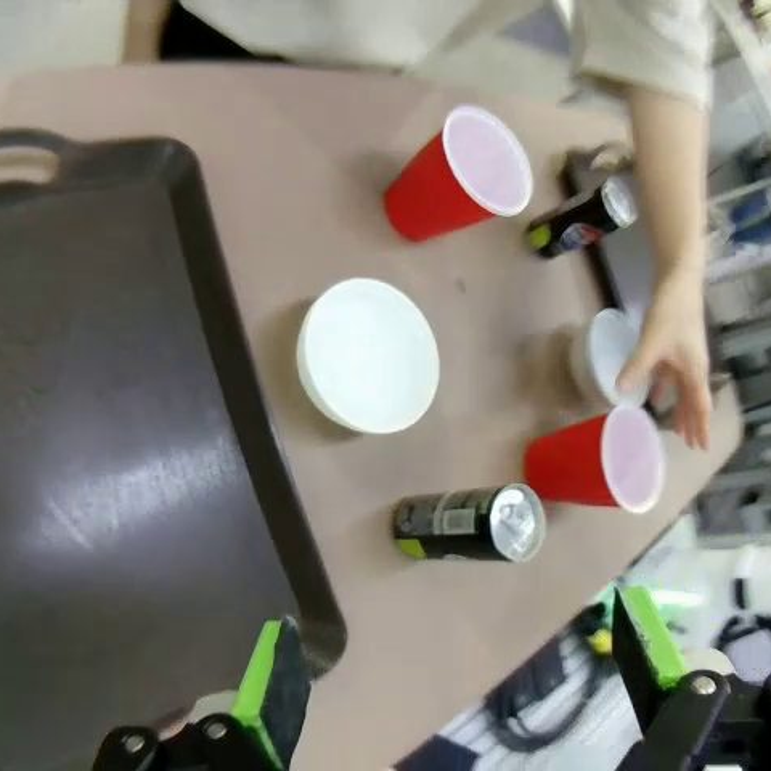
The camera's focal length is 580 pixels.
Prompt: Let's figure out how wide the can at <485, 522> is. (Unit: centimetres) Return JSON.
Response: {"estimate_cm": 5}

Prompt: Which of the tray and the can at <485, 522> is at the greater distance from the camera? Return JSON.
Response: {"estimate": "can"}

